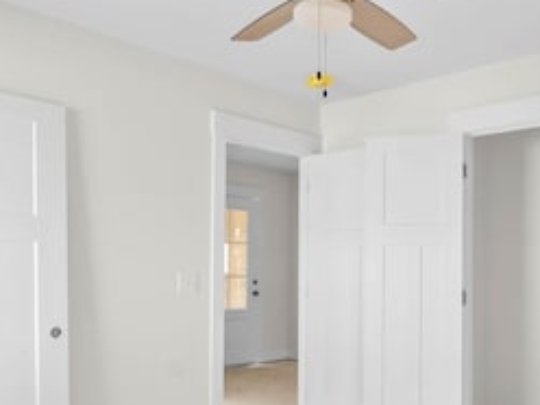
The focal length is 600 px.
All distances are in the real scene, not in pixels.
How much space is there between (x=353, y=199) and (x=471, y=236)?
843mm

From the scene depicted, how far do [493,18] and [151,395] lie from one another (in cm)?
267

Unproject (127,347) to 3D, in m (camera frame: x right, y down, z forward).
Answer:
(-0.75, 0.80, 3.26)

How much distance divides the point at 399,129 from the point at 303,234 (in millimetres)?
1000

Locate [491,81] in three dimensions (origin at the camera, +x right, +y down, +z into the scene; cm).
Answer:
(136, -72, 357)

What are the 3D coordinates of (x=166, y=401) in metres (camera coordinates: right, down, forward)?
(-0.57, 1.15, 3.37)

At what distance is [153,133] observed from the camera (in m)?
3.46

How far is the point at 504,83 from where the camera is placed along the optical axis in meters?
3.51

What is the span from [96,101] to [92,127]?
0.47 feet

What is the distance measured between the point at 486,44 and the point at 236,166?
4043mm

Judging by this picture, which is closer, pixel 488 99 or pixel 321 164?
pixel 488 99

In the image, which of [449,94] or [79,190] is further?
[449,94]

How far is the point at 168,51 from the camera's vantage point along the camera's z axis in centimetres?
350

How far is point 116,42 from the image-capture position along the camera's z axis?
133 inches

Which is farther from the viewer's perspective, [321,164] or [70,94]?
[321,164]

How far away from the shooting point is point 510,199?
3.92 metres

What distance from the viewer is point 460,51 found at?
3.37 m

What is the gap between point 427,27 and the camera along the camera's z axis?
3.05 meters

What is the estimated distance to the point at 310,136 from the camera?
172 inches

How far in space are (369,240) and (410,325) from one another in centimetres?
59

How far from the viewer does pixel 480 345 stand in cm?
389
